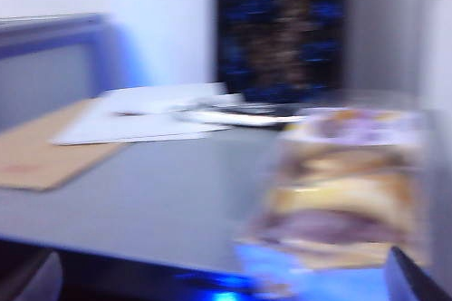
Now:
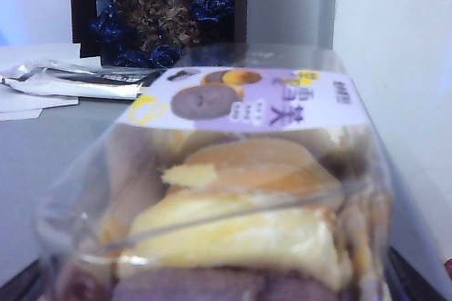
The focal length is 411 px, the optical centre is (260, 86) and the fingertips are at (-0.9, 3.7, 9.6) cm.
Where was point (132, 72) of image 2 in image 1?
[261, 106]
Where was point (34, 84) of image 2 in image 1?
[196, 115]
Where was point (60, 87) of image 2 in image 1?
[214, 117]
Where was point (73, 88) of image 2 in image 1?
[223, 118]
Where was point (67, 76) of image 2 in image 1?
[216, 109]
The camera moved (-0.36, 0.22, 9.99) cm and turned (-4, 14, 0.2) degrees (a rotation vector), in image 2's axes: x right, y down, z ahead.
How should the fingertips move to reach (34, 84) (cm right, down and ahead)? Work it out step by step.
Same point in image 1: (196, 115)
Lens distortion: small
Corrected for the turn = (196, 115) rotated by (4, -14, -0.2) degrees = (87, 88)
Disparity in x = 87 - 34 = 53 px
Pixels from centre = 87 - 260 = -173 px
Depth = (focal length * move right - pixels from centre * move ahead) / disparity = (411 * (-0.36) - (-173) * 9.99) / 53 = (-147.96 - (-1728.27)) / 53 = 1580.31 / 53 = 29.8 cm
Right of the camera ≈ -16.2 cm
Down from the camera ≈ -0.1 cm
Offset = (right, down, depth) - fingertips = (-16.2, -0.1, 29.8) - (-0.9, 3.7, 9.6) = (-15.3, -3.8, 20.2) cm
Between the fingers? no
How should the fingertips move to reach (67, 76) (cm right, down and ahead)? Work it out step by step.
Same point in image 1: (216, 109)
Lens distortion: small
Corrected for the turn = (216, 109) rotated by (4, -14, -0.2) degrees = (110, 81)
Disparity in x = 110 - 67 = 43 px
Pixels from centre = 110 - 260 = -150 px
Depth = (focal length * move right - pixels from centre * move ahead) / disparity = (411 * (-0.36) - (-150) * 9.99) / 43 = (-147.96 - (-1498.5)) / 43 = 1350.54 / 43 = 31.4 cm
Right of the camera = (x - centre x) * depth / focal length = (67 - 260) * 31.4 / 411 = -14.7 cm
Down from the camera = (y - centre y) * depth / focal length = (76 - 86) * 31.4 / 411 = -0.8 cm
Offset = (right, down, depth) - fingertips = (-14.7, -0.8, 31.4) - (-0.9, 3.7, 9.6) = (-13.8, -4.5, 21.8) cm
Between the fingers? no
